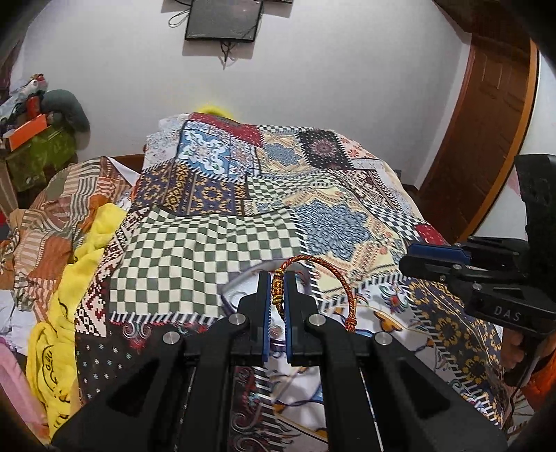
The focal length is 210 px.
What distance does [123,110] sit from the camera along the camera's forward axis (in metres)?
0.93

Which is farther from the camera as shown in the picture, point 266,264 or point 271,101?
point 271,101

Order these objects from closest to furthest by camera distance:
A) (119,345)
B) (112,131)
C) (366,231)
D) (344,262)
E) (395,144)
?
(119,345)
(344,262)
(366,231)
(112,131)
(395,144)

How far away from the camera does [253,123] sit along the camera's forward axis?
4.167 ft

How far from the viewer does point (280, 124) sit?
1.31 meters

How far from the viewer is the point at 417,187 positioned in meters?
1.92

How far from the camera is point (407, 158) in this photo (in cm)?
170.6

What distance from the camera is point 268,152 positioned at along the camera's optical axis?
2.002ft

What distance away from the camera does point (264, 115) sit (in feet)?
4.09

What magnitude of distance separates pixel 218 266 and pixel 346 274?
16.8cm

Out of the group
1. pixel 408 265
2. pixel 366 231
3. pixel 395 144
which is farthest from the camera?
pixel 395 144

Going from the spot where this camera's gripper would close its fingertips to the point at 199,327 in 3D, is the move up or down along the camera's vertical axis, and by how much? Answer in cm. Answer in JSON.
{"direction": "down", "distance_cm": 7.3}

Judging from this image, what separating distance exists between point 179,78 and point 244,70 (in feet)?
1.27

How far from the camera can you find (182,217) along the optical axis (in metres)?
0.33

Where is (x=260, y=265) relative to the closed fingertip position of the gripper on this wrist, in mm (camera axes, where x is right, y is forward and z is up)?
(-21, 108, -12)

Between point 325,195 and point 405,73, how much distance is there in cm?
158.7

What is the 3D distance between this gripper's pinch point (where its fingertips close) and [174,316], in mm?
142

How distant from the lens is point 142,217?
0.29 metres

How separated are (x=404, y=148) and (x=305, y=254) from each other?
1876 mm

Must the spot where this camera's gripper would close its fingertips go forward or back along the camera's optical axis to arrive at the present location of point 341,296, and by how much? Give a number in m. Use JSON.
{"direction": "forward", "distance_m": 0.115}

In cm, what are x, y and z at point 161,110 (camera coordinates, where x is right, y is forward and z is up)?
(-72.0, 103.1, 69.5)

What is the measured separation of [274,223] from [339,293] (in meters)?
0.14

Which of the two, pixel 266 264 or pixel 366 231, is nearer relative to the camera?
pixel 266 264

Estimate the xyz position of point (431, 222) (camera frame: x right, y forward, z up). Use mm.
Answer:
(1480, 1693, 15)

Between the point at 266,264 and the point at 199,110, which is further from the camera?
the point at 199,110

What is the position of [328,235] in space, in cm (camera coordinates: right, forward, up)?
(7.5, 31.5, -1.6)

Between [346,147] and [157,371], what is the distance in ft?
2.54
